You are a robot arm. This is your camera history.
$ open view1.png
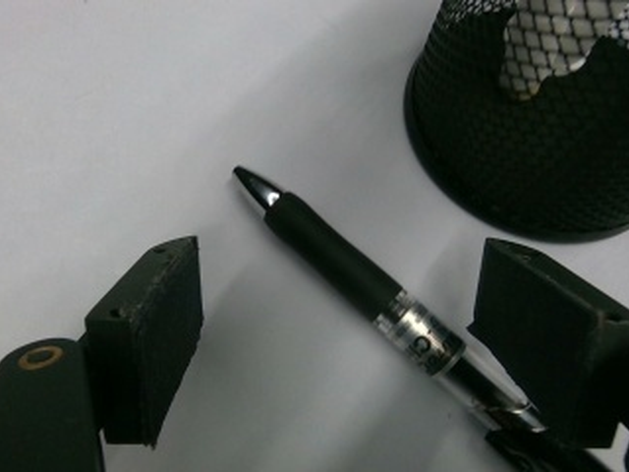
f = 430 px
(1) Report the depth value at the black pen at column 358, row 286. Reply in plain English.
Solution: The depth is 4.2 in.
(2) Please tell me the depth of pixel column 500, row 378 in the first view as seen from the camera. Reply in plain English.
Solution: About 4.0 in from the camera.
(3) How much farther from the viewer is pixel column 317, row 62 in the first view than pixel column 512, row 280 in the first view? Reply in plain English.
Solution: 2.3 in, approximately.
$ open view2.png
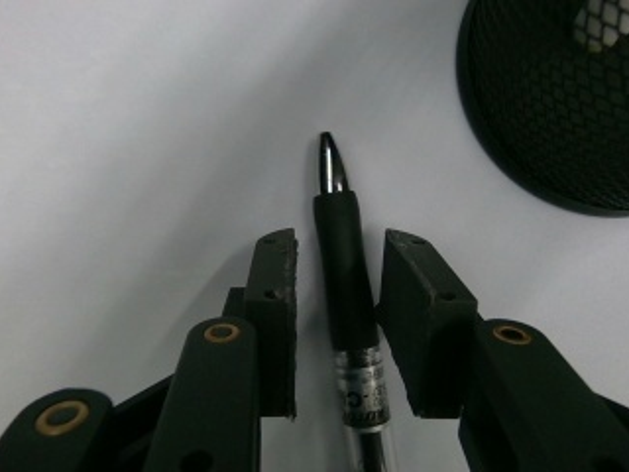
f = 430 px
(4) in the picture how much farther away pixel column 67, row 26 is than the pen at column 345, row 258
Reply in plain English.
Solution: It's 1.0 in deeper.
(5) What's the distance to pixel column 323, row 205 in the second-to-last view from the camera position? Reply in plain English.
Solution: It's about 4.8 in away.
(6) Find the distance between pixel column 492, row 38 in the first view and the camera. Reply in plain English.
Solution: It's 4.0 in away.
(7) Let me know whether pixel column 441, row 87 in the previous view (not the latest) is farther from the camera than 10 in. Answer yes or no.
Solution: No
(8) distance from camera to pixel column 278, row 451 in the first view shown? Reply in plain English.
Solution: 3.9 in, roughly.
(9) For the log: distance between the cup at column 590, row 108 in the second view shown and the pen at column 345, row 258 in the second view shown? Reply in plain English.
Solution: Around 2.4 in.
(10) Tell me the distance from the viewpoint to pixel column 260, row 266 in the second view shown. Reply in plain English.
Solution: The depth is 3.2 in.
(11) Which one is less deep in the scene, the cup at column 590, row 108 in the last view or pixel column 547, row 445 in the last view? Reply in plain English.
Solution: Pretty sure it's pixel column 547, row 445 in the last view.
